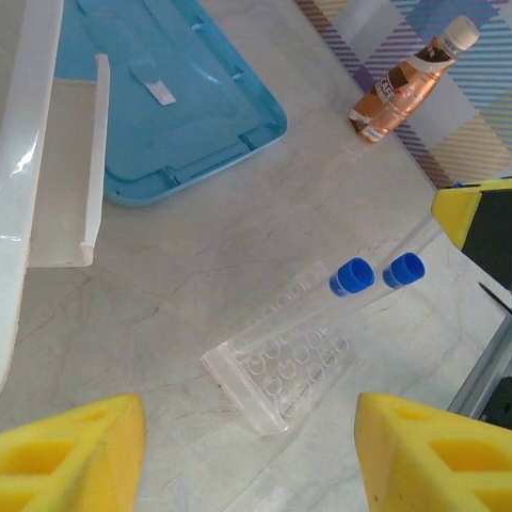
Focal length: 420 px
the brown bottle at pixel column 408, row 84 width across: 4.7cm
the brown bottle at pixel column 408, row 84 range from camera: 48.2cm
